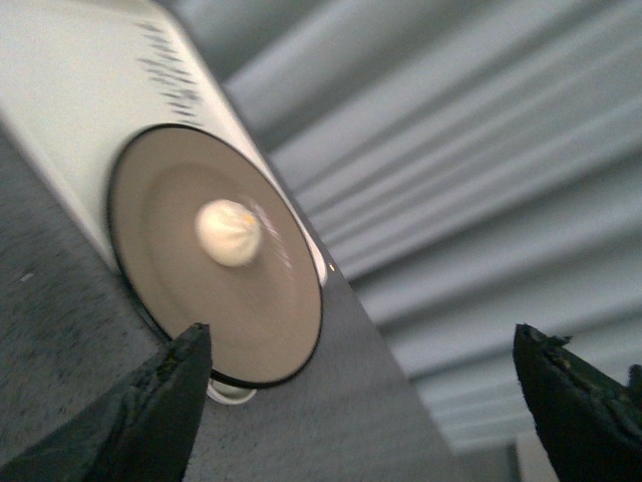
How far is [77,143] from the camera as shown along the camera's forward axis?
29.6cm

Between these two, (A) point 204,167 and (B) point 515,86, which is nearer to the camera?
(A) point 204,167

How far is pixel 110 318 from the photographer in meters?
0.26

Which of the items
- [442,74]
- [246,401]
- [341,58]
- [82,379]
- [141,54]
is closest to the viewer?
[82,379]

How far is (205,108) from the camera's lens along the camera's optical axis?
470mm

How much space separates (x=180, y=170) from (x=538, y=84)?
1.215 feet

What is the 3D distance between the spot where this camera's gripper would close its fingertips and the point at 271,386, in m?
0.21

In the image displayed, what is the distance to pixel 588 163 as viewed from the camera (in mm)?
430

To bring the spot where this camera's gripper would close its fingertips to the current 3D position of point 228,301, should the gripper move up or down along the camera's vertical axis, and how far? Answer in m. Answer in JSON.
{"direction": "down", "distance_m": 0.023}

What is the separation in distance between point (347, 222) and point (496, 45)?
27.0 cm

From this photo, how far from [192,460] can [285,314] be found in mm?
137

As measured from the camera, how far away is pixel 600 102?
40.5 centimetres

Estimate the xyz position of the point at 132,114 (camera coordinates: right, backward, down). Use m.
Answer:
(-0.171, -0.360, -0.119)

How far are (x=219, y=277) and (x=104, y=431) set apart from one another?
27.0 centimetres

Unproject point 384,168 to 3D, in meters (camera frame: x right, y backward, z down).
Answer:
(0.080, -0.506, -0.098)

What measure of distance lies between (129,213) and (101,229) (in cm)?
3.3

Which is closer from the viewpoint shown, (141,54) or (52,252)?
(52,252)

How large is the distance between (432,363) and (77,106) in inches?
21.27

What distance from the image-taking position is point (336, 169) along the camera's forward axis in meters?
0.53

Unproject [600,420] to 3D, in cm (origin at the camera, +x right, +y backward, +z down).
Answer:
(5.1, -7.2, 3.2)

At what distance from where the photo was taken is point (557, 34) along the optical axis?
0.40m

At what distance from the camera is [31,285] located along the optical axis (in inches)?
9.07

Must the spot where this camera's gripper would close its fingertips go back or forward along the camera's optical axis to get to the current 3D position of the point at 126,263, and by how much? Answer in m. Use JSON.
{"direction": "forward", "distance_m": 0.135}

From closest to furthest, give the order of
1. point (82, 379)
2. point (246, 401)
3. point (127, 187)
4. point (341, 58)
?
point (82, 379), point (127, 187), point (246, 401), point (341, 58)

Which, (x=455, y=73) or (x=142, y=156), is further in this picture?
(x=455, y=73)

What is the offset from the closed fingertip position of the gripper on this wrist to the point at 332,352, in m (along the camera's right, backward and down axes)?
(0.006, -0.382, 0.107)

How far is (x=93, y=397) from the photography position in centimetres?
23.2
